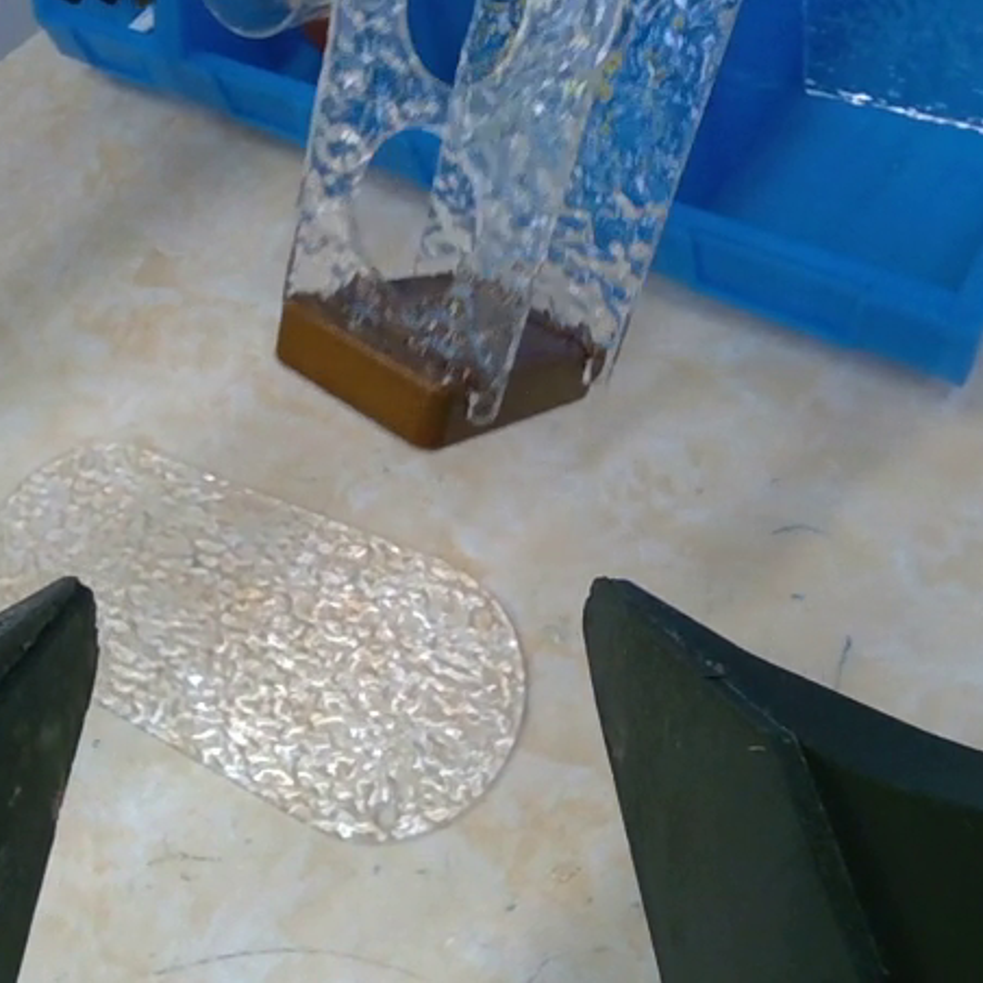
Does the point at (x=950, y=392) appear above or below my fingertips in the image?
above

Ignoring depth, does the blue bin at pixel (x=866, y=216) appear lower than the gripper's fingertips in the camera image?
nope

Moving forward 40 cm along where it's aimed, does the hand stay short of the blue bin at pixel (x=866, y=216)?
nope

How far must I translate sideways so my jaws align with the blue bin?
22.6 cm right

